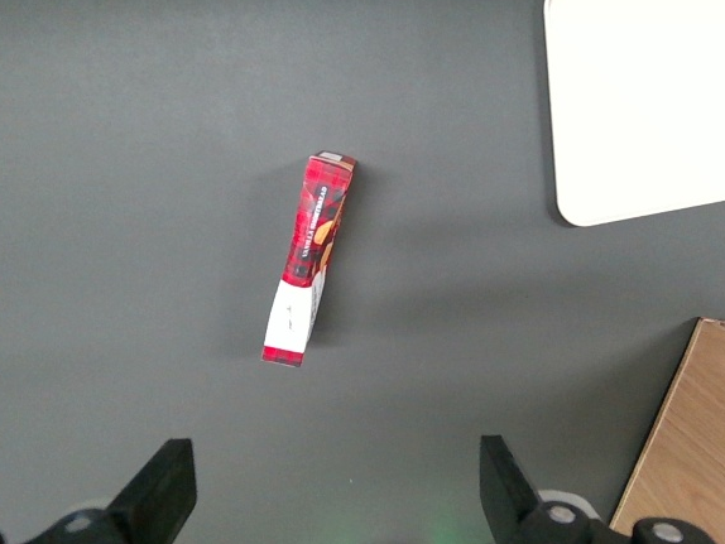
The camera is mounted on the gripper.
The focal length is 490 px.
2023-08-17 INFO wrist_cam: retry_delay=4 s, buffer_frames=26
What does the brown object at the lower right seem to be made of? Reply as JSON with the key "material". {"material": "wood"}
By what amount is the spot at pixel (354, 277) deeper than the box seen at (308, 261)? 11.3 cm
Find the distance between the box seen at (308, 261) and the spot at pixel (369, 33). 24.6 cm
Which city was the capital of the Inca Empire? Cusco
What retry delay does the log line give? 4 s
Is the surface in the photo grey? Yes, it's grey.
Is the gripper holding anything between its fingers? No, nothing is between the gripper's fingers.
